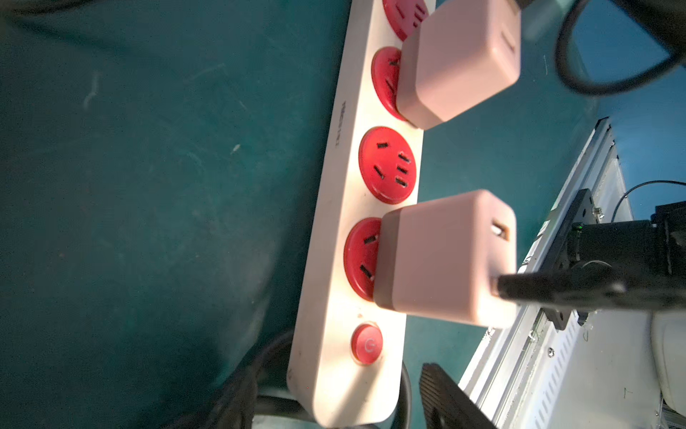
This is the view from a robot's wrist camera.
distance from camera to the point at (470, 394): 19.4 centimeters.
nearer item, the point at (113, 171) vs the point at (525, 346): The point at (113, 171).
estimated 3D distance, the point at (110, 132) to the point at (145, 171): 1.7 centimeters.
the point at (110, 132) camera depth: 9.1 centimeters.
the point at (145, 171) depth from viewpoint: 9.6 centimeters.
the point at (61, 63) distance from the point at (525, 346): 36.7 centimeters.
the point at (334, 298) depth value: 9.9 centimeters.
